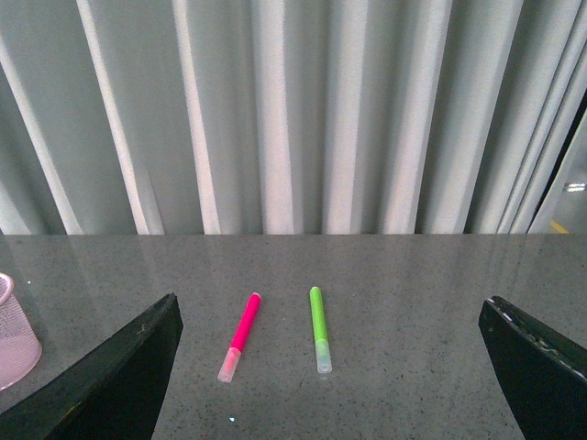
How far does the hand need to go straight ahead to be even with the pink cup at 12,332? Answer in centimeters.
Along the gripper's pointing direction, the pink cup at 12,332 lies ahead of the fingertips by 19.8 centimeters.
How far does the hand need to go straight ahead to be even with the pink pen at 240,335? Answer in centimeters.
Along the gripper's pointing direction, the pink pen at 240,335 lies ahead of the fingertips by 23.3 centimeters.
How far does the hand need to go straight ahead to be even with the green pen at 318,327? Answer in centimeters.
Along the gripper's pointing direction, the green pen at 318,327 lies ahead of the fingertips by 24.9 centimeters.
Tell me whether the pink cup at 12,332 is above or below the gripper axis in the wrist view, and how far. Answer in centimeters.
The vertical component of the pink cup at 12,332's offset from the gripper axis, in the wrist image, is 22.1 centimeters down.
Sideways distance, fingertips to the pink pen at 240,335? Answer in centimeters.
Compared with the fingertips, the pink pen at 240,335 sits off to the side by 7.2 centimeters to the left.
Measure the sideways offset of the pink cup at 12,332 from the jaws. Answer in centimeters.
For the fingers to line up with the pink cup at 12,332, the hand should shift 30.7 centimeters to the left.
